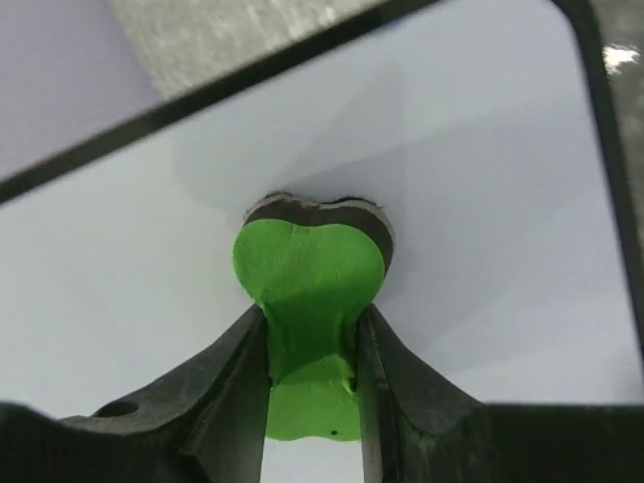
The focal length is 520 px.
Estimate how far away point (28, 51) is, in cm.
54.9
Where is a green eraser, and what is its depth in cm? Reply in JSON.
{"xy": [310, 259], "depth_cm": 12.7}
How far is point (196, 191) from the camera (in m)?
0.140
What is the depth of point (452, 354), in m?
0.176
